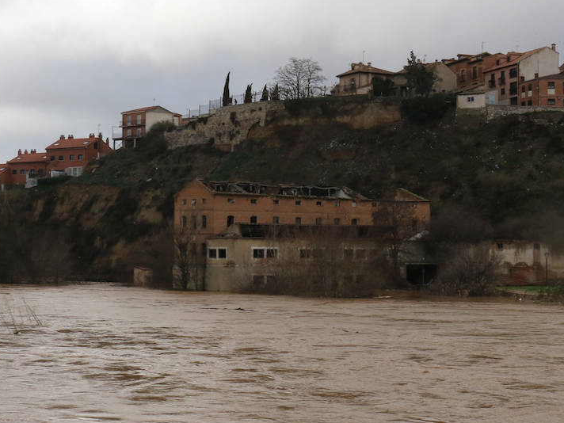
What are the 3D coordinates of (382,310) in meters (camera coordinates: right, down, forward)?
(6.09, 6.15, 53.38)

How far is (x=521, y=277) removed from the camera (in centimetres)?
7380

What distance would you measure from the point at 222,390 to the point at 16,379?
5092 mm

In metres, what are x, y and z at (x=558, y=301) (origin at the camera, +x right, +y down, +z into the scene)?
(18.56, 6.11, 60.16)

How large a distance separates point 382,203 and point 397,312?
99.4 feet

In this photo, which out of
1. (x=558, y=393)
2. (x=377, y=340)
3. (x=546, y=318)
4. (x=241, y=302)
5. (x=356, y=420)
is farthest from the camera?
(x=241, y=302)

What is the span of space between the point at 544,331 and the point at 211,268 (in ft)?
132

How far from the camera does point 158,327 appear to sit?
38.0m

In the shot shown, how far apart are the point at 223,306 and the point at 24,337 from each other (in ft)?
80.2

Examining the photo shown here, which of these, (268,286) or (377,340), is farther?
(268,286)

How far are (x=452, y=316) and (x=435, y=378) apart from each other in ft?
88.6

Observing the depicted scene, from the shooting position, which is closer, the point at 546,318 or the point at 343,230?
the point at 546,318

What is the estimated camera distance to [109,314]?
45.7 metres

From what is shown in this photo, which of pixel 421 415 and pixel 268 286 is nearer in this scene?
pixel 421 415

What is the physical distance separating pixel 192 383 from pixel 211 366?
12.4 ft

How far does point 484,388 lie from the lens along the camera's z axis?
68.2 ft

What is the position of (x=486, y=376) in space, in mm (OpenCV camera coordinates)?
(5358, 4374, 23222)

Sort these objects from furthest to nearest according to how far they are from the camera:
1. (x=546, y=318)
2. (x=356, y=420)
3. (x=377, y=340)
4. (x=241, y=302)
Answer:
1. (x=241, y=302)
2. (x=546, y=318)
3. (x=377, y=340)
4. (x=356, y=420)

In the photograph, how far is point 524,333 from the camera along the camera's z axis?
38.7 meters

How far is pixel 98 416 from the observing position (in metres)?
15.2

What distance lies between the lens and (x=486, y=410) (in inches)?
682

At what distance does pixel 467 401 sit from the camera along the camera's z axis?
1865 centimetres

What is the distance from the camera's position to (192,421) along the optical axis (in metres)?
14.9
